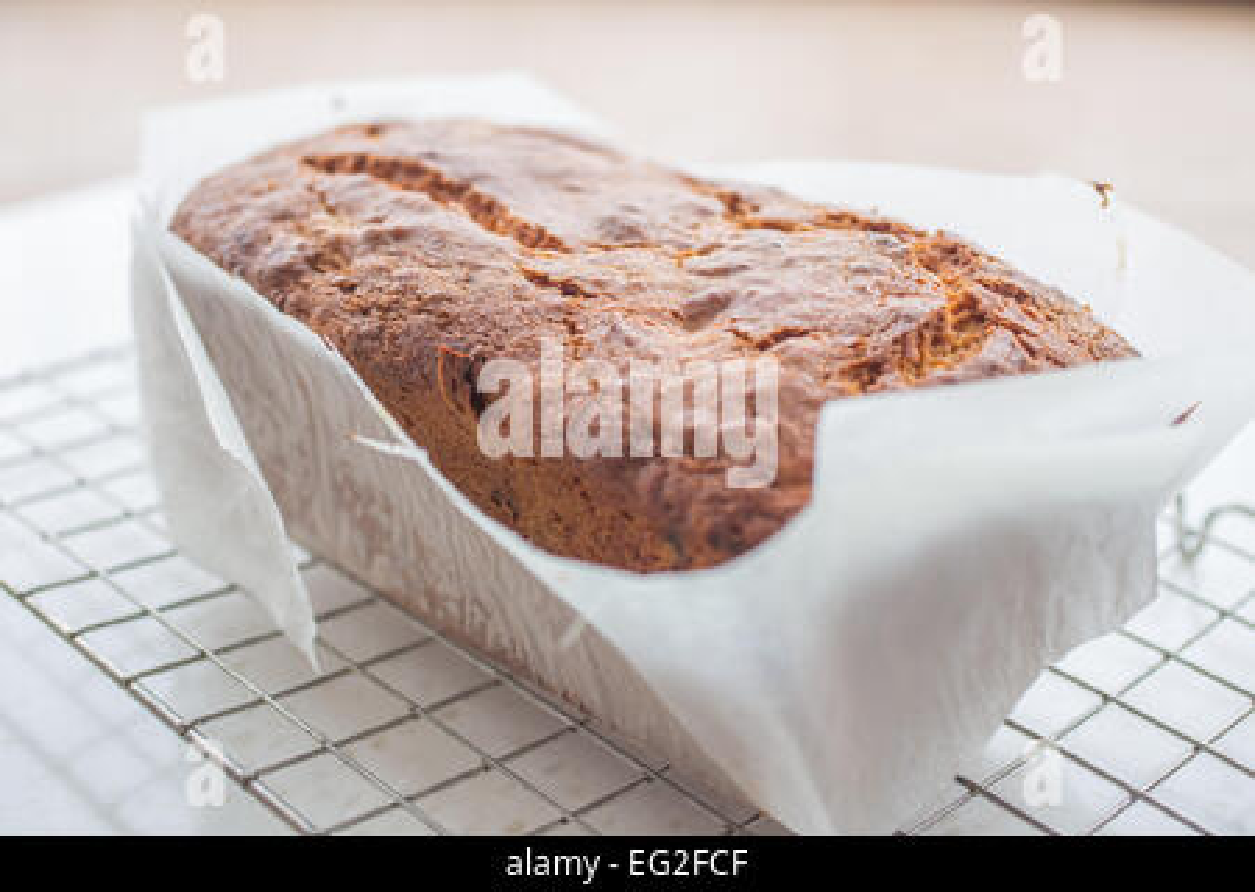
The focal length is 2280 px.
the baked loaf of cake z-depth ... 469mm.
